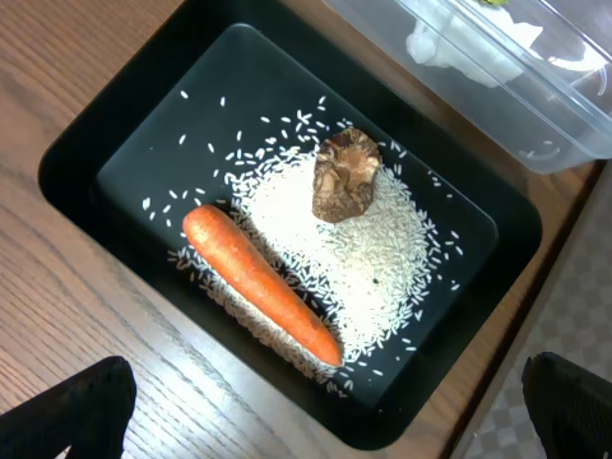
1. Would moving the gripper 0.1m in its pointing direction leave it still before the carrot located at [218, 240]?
Yes
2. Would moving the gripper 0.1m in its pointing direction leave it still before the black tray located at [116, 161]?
Yes
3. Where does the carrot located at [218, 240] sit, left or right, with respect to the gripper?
Left
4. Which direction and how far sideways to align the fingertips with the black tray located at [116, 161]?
0.147m left
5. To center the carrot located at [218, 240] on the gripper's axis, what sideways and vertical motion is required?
0.068m left, 0.045m down
